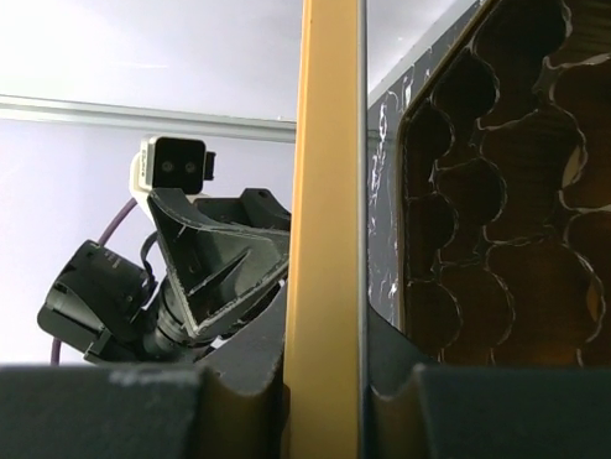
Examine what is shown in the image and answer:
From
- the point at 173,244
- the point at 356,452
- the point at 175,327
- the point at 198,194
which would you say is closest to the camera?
the point at 356,452

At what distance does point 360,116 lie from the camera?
88 millimetres

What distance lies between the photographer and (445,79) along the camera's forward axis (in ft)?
0.730

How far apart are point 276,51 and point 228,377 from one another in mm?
479

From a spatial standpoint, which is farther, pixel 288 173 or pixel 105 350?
pixel 288 173

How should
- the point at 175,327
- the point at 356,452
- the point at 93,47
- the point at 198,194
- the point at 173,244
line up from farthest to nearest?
1. the point at 93,47
2. the point at 198,194
3. the point at 175,327
4. the point at 173,244
5. the point at 356,452

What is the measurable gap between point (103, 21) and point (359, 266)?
0.476 m

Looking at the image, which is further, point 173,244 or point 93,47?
point 93,47

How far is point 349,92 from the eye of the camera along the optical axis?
0.090 metres

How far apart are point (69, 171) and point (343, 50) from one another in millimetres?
777

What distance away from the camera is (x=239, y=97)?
0.677 m

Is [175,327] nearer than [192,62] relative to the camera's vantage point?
Yes

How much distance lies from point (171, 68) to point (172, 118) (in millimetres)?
207

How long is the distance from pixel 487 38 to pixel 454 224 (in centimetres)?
8.3

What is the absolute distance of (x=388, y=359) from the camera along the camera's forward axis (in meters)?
0.082

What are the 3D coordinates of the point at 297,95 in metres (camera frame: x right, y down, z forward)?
(-0.011, -0.181, 0.655)

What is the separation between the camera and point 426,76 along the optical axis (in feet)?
1.257

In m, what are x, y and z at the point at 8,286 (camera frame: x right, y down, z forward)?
(-0.457, 0.087, 0.760)

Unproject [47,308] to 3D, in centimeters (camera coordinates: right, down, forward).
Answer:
(-18.6, 5.7, 35.6)

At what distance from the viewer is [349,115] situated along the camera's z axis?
88mm

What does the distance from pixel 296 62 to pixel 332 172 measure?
48.2cm

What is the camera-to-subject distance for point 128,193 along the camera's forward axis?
782mm

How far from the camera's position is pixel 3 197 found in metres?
0.759
